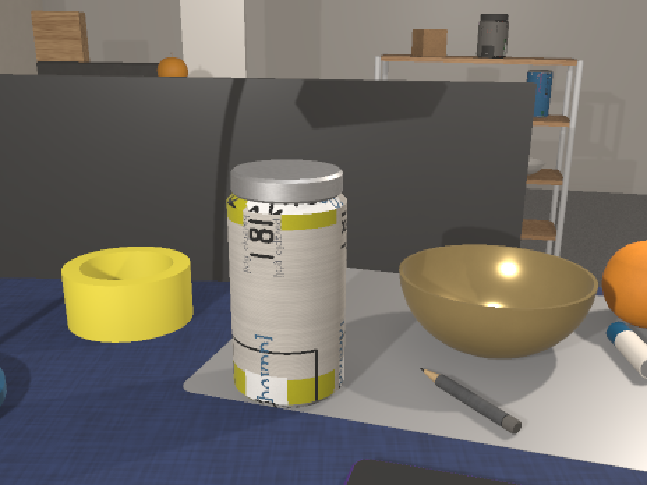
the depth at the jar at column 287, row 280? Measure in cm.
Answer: 42.7 cm
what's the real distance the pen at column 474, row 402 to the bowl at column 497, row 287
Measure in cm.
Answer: 17.9 cm
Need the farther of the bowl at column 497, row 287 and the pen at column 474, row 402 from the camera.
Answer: the bowl
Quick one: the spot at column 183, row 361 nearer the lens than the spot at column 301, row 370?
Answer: no
